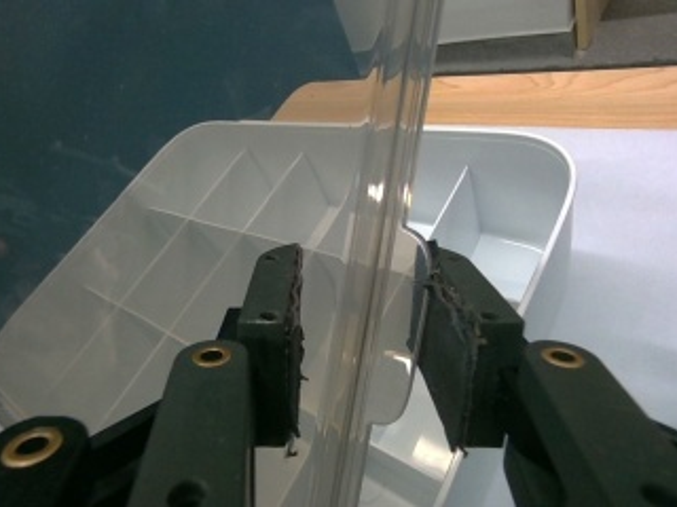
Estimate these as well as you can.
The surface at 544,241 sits 26.1 cm from the camera.
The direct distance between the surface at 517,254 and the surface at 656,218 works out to 7.3 cm.
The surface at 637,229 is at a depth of 25.5 cm.
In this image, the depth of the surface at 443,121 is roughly 40.7 cm.
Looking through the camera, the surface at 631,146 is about 29.0 cm away.
